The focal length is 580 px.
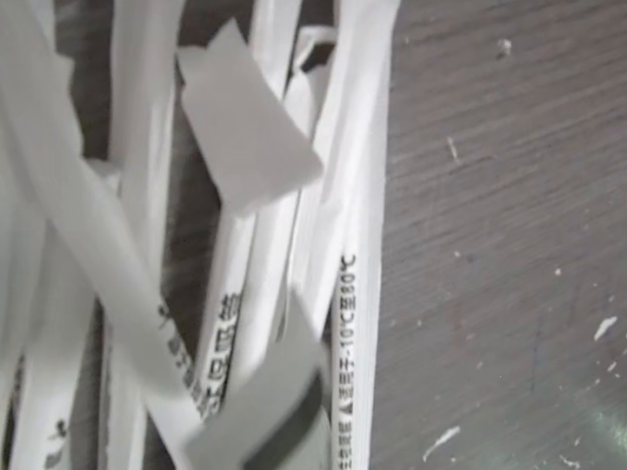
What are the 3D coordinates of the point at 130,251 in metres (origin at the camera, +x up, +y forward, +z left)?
(-0.002, 0.091, 0.029)

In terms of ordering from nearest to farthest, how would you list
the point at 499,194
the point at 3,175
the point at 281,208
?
the point at 3,175 < the point at 281,208 < the point at 499,194

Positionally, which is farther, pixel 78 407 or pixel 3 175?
pixel 78 407

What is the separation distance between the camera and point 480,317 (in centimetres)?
17.6

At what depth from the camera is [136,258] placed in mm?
93

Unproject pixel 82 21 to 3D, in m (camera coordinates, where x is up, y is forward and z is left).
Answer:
(0.030, 0.083, 0.035)

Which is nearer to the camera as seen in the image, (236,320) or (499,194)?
(236,320)

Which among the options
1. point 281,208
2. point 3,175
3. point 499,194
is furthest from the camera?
point 499,194

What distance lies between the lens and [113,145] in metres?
0.09

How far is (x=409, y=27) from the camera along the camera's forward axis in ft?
0.38

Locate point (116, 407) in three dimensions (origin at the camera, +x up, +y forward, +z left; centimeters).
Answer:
(-3.1, 11.3, 3.9)

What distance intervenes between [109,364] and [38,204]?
0.128 ft

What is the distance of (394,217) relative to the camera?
0.14m

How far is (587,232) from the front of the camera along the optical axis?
18.4 centimetres

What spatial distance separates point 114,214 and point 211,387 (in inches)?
1.83

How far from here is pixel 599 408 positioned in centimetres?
25.1

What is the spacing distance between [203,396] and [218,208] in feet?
0.12

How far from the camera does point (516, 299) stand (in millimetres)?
182

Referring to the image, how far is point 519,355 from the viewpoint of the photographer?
0.650 ft

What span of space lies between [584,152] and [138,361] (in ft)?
0.42

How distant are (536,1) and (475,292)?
0.07 meters

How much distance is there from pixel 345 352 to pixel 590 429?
0.555 ft
